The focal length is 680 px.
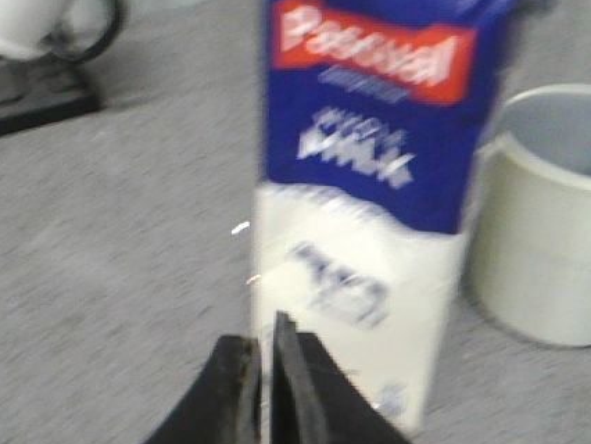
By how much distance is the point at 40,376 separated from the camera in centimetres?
30.9

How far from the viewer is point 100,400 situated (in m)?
0.299

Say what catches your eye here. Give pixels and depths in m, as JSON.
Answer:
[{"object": "cup", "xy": [584, 229], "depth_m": 0.275}, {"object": "milk", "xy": [380, 156], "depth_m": 0.207}]

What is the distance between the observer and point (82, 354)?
31.9cm

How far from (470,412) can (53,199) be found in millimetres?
270

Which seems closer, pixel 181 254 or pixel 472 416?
pixel 472 416

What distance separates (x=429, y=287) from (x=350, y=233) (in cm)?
3.4

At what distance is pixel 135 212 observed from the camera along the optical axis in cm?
40.4

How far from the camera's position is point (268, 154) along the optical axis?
0.717ft

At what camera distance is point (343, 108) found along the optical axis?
20.1 cm

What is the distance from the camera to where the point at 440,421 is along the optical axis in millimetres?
293

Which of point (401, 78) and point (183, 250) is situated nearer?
point (401, 78)

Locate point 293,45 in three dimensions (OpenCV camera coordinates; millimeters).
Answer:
(-1, -50, 192)

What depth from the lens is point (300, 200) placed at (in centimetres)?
22.7

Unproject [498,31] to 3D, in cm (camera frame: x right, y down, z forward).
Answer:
(5.3, -4.9, 18.0)

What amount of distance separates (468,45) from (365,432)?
0.416 feet

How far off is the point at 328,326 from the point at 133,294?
13.3cm
